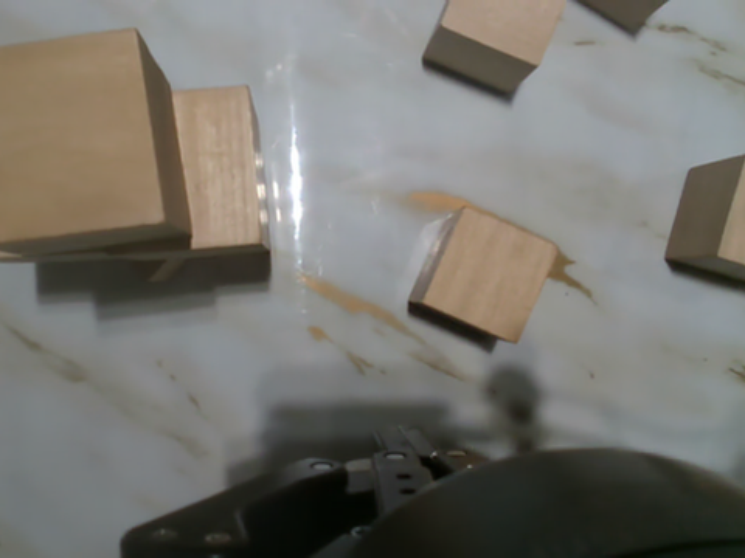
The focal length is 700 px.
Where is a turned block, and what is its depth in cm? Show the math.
Pixel: (480, 284)
Edge pixels: (462, 323), (506, 223)
Apparent size = √((506 - 462)² + (323 - 223)²) = 109 px
Actual size ≈ 5.1 cm
Distance from the camera = focal length · actual size / apparent size = 700 · 5.1 / 109 = 32.8 cm
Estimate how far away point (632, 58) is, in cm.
37.5
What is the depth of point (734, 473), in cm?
37.3
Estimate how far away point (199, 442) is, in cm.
38.0
